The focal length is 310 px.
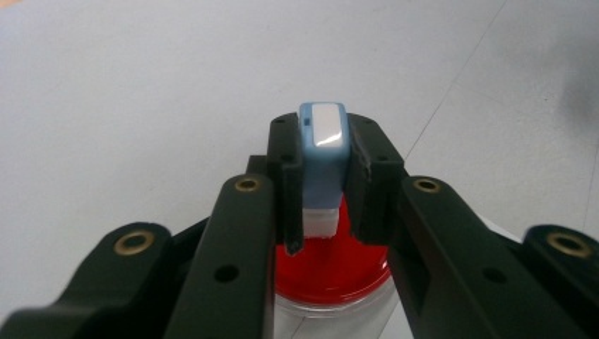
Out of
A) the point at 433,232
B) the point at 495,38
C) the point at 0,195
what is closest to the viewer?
the point at 433,232

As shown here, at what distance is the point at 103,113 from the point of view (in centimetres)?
17.4

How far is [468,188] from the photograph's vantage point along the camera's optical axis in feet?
0.537

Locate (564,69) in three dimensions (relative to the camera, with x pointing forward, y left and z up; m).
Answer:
(0.230, -0.200, 0.075)

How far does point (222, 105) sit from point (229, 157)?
3.9 centimetres

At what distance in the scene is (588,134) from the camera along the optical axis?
0.633 ft

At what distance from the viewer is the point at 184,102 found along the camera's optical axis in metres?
0.183

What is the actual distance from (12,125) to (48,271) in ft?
0.306

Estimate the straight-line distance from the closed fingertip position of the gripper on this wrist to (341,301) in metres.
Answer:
0.056

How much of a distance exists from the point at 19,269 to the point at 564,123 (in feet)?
1.000

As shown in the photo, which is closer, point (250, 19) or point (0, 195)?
point (0, 195)

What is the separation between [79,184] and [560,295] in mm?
182

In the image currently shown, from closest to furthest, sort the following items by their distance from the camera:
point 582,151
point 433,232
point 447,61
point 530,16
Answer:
point 433,232 < point 582,151 < point 447,61 < point 530,16

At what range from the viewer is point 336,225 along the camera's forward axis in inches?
4.86

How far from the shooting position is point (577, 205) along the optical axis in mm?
163

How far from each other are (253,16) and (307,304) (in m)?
0.214

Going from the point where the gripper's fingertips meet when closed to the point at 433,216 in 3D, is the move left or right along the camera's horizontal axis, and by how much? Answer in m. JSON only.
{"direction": "right", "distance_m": 0.024}

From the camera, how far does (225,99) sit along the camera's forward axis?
18.7 cm

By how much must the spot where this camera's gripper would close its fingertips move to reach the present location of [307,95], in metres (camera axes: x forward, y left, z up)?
(0.087, 0.000, 0.042)

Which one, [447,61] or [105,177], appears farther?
[447,61]

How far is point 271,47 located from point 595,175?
0.705 feet

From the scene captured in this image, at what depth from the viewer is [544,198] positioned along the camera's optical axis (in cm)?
16.4

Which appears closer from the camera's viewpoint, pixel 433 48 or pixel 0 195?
pixel 0 195

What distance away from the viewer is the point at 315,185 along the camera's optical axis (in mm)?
103

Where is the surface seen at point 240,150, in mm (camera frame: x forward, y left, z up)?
(167, 32, 10)

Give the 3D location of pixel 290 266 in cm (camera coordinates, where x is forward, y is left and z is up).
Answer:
(12.2, 0.4, -3.8)

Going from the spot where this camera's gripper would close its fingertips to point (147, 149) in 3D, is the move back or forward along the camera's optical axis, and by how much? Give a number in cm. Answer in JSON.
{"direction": "forward", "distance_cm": 5.6}
